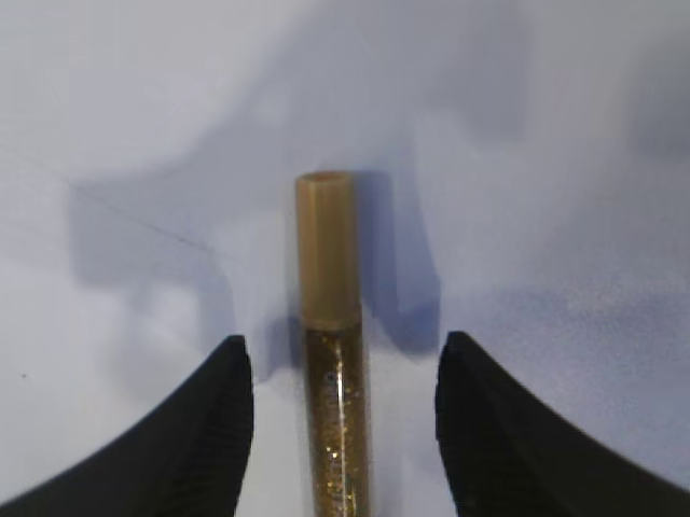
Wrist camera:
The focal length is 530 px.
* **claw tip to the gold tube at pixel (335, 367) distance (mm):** 5
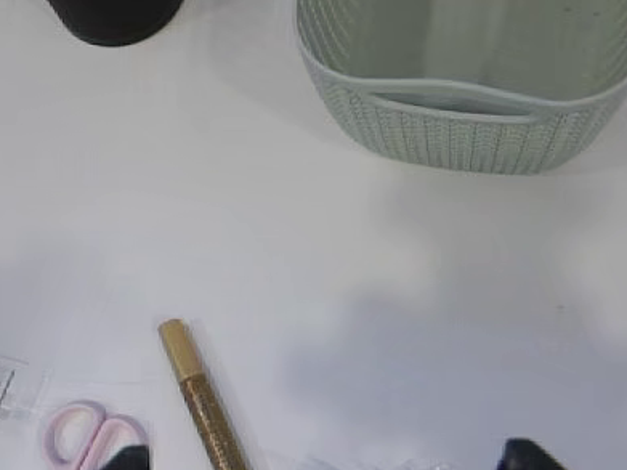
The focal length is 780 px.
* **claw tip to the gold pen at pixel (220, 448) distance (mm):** 251
